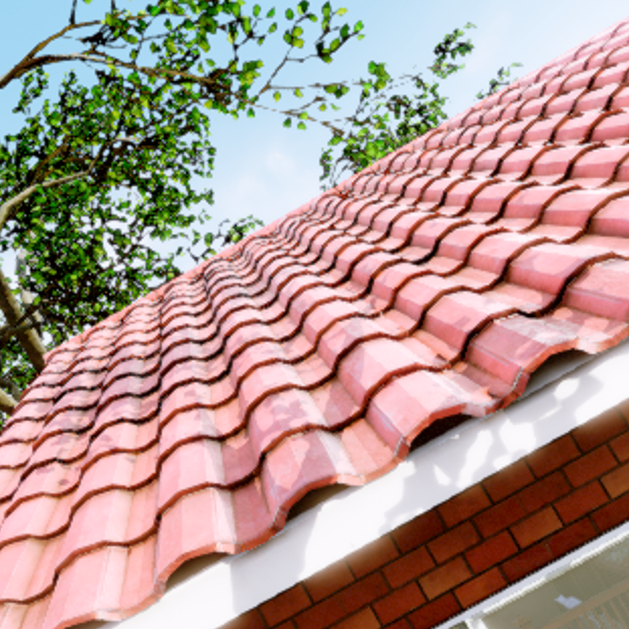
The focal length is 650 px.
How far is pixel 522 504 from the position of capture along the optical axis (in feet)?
10.0

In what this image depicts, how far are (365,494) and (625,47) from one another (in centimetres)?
616

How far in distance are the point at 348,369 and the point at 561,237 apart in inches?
55.0

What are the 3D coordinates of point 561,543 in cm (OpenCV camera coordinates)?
(118, 110, 300)

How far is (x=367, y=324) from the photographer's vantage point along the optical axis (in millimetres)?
3705

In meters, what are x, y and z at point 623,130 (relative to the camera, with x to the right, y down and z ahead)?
(2.08, -1.20, 4.71)

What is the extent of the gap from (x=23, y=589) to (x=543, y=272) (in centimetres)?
293

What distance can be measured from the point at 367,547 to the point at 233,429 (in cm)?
96

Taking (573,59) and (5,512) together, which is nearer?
(5,512)

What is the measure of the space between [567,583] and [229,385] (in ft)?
21.0

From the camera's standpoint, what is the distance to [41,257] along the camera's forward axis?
33.4 feet

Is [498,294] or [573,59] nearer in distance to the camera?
[498,294]

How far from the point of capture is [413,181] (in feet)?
20.9

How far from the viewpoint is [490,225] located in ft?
14.9

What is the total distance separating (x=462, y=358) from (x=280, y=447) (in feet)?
3.07

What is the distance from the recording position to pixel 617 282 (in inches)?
109

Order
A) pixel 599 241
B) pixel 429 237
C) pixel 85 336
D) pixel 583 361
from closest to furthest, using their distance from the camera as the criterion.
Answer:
pixel 583 361
pixel 599 241
pixel 429 237
pixel 85 336

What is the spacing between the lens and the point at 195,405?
3.87 m

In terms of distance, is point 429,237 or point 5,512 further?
point 429,237

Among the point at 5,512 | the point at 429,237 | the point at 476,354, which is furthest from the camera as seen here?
the point at 429,237

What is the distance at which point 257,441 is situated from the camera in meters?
3.04

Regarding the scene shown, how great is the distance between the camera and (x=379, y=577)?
3.00 meters

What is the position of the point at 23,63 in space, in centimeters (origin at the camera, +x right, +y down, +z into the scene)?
(-396, -331, 931)
